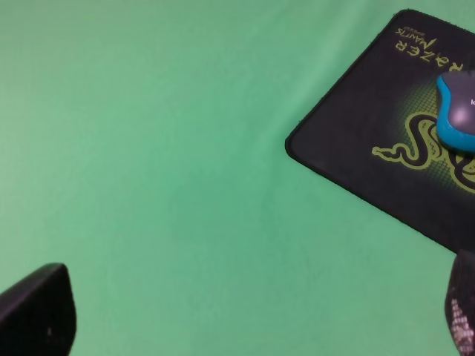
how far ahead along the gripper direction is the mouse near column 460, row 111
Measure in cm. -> 28.9
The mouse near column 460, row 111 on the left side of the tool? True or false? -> False.
